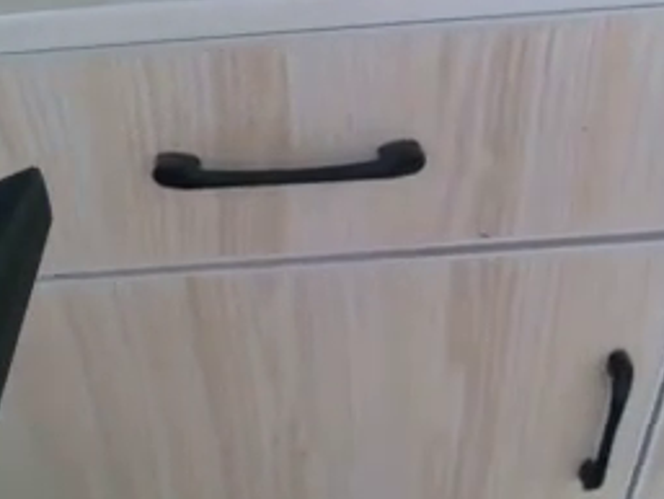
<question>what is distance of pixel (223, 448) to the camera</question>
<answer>Pixel (223, 448) sits 21.2 in from the camera.</answer>
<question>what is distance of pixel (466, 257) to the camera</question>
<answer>Pixel (466, 257) sits 17.4 in from the camera.</answer>
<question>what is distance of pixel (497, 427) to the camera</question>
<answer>Pixel (497, 427) sits 21.8 in from the camera.</answer>
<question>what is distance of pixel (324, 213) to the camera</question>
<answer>Pixel (324, 213) sits 16.2 in from the camera.</answer>
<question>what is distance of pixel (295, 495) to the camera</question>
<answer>Pixel (295, 495) sits 22.7 in from the camera.</answer>
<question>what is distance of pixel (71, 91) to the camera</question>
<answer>Pixel (71, 91) sits 14.0 in from the camera.</answer>
